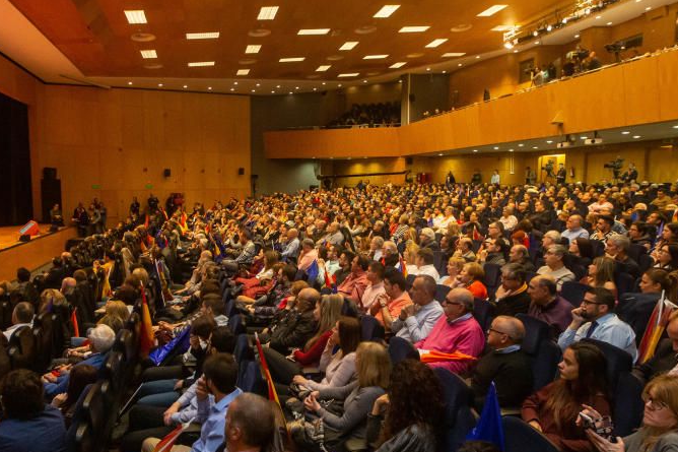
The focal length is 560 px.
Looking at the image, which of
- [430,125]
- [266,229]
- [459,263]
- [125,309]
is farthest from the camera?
[430,125]

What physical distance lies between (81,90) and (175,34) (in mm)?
9371

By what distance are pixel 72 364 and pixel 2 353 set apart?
0.76 m

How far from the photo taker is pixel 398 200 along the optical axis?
16.0 meters

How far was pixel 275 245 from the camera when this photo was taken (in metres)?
10.3

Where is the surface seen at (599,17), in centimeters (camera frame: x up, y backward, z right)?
(593, -1671, 737)

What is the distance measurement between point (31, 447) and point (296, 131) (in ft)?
80.0

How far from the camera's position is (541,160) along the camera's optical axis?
2110 cm

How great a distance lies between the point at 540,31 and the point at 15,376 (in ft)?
52.3

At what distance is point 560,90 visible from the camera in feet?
49.2

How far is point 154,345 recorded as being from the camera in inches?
185

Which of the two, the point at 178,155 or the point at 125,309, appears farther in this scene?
the point at 178,155

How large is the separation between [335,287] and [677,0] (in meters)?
14.7

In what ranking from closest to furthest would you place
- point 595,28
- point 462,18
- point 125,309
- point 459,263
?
point 125,309 → point 459,263 → point 462,18 → point 595,28

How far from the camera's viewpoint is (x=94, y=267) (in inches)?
316

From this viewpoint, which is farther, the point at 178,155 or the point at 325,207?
the point at 178,155

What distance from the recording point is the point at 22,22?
10.9 metres

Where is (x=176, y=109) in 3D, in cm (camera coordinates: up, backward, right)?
(502, -2351, -703)

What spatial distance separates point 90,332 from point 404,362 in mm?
2837

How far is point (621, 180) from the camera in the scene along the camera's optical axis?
1561 cm

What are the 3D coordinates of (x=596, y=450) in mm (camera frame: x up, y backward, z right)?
(-916, -2347, 1041)

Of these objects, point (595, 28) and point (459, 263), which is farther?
point (595, 28)

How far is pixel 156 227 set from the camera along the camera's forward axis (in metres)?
14.2
